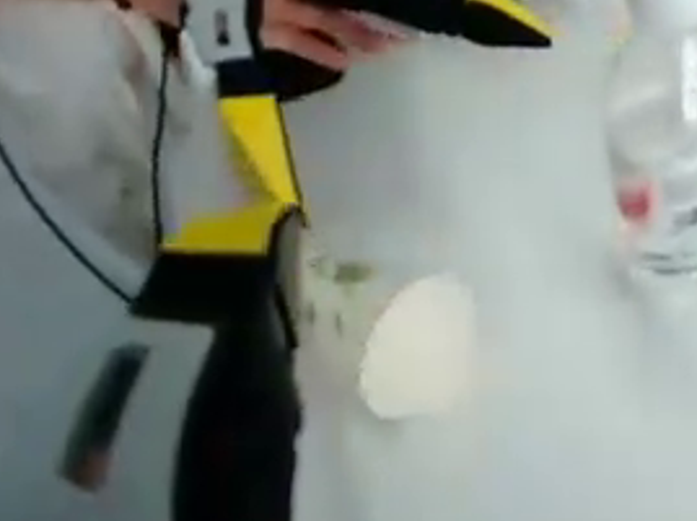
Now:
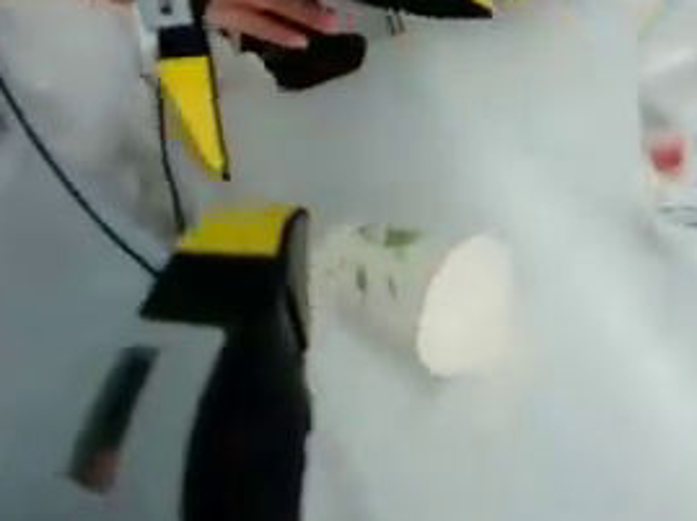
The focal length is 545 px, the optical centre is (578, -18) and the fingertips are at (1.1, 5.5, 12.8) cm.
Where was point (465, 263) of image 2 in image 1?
[416, 304]
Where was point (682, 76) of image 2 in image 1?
[653, 115]
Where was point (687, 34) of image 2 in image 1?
[659, 70]
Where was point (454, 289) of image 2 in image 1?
[403, 330]
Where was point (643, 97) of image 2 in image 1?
[611, 137]
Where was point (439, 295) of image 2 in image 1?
[386, 337]
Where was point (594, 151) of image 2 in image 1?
[572, 183]
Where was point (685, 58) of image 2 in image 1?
[656, 94]
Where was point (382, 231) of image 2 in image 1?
[333, 266]
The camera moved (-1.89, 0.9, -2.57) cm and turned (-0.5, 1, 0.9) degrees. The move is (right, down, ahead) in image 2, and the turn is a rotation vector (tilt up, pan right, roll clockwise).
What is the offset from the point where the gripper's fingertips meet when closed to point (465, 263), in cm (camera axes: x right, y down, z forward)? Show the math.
Same point in image 1: (416, 304)
Lens distortion: too large to triangulate
Estimated depth ≈ 21.7 cm
Right of the camera ≈ -5.1 cm
Down from the camera ≈ 12.5 cm
From the fingertips = (right, down, depth) - fingertips = (-5.1, 12.5, 21.7) - (1.1, 5.5, 12.8) = (-6.2, 7.0, 8.9) cm
Between the fingers? no
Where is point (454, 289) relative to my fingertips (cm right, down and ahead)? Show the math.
Same point in image 1: (403, 330)
Lens distortion: too large to triangulate
Estimated depth ≈ 20.8 cm
Right of the camera ≈ -5.4 cm
Down from the camera ≈ 13.5 cm
From the fingertips = (right, down, depth) - fingertips = (-5.4, 13.5, 20.8) - (1.1, 5.5, 12.8) = (-6.5, 8.0, 8.0) cm
Between the fingers? no
